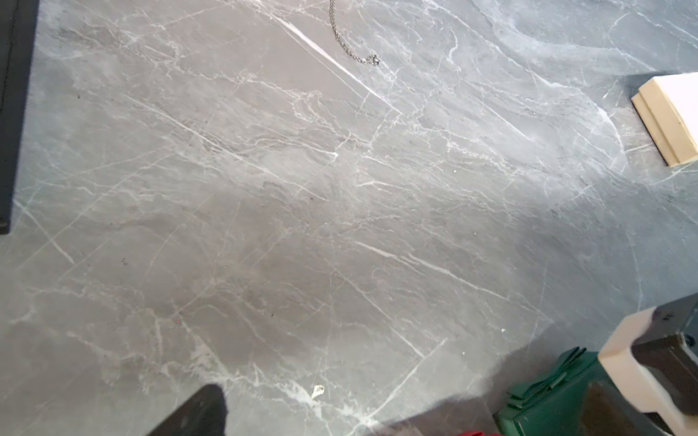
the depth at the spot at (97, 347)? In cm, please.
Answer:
23.2 centimetres
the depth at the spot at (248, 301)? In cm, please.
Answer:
24.9 centimetres
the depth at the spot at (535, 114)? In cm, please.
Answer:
33.6 centimetres
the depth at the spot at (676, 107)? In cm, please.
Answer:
32.1 centimetres
